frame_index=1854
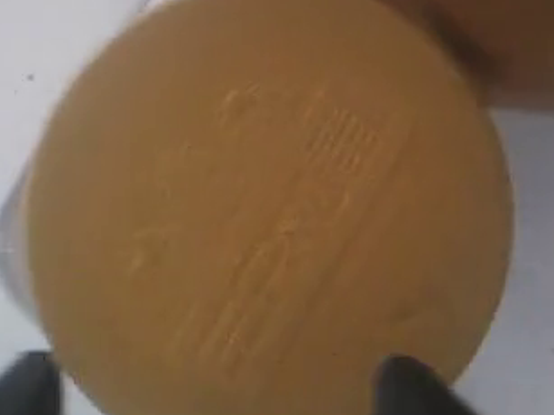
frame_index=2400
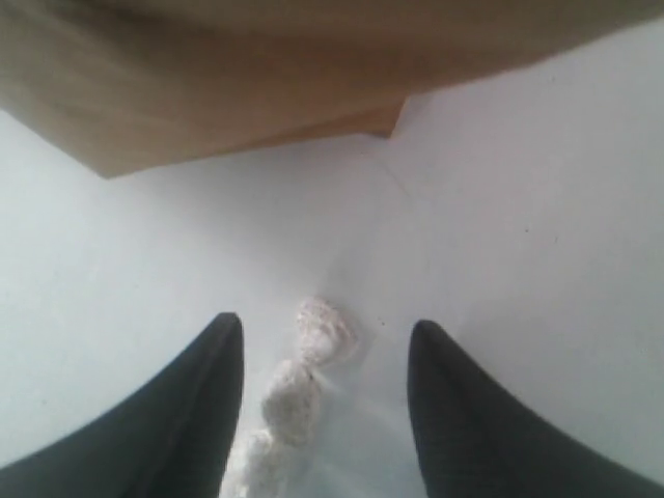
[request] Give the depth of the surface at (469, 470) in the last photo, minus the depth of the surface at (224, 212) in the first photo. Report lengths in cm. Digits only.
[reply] -6.8
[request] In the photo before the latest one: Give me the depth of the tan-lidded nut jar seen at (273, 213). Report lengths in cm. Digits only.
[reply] 15.1
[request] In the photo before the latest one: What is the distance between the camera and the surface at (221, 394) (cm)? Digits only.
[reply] 15.0
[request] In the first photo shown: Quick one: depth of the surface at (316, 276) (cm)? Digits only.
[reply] 15.2
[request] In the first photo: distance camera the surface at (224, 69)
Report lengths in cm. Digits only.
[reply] 14.9
